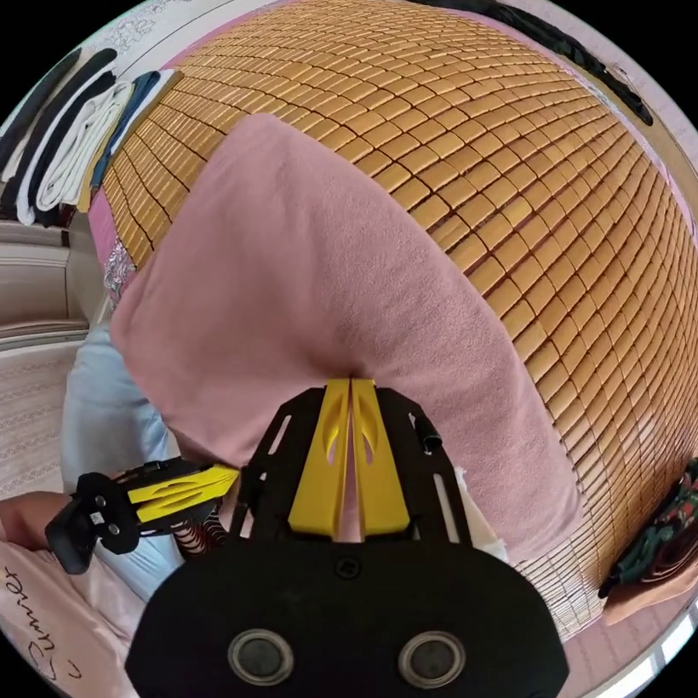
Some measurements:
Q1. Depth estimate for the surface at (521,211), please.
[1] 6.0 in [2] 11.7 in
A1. [1] 6.0 in

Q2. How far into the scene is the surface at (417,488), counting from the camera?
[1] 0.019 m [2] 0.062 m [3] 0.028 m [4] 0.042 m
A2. [2] 0.062 m

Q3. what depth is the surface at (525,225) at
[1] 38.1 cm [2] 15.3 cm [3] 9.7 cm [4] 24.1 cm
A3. [2] 15.3 cm

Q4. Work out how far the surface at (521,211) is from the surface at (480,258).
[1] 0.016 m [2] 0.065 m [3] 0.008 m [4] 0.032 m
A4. [2] 0.065 m

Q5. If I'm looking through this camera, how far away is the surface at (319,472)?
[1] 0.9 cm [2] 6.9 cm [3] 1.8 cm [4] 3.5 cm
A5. [2] 6.9 cm

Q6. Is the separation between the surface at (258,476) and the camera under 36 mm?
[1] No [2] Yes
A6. [1] No

